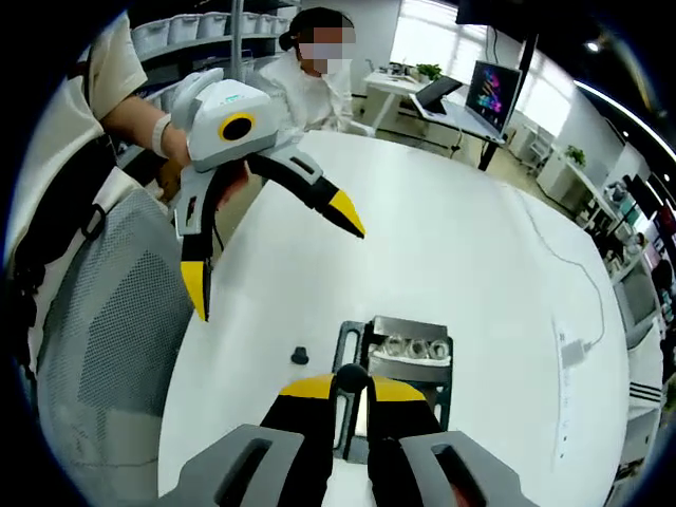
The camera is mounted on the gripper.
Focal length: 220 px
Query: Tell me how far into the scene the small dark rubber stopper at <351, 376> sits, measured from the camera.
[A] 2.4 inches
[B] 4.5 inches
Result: [B]
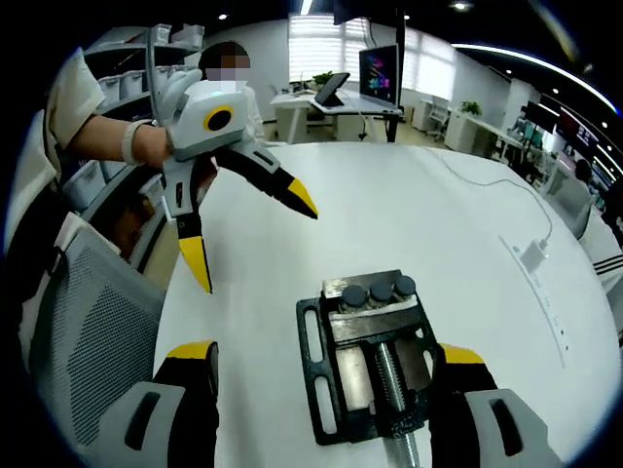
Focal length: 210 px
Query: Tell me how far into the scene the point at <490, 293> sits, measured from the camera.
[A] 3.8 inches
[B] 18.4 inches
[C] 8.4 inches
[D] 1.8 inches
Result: [C]
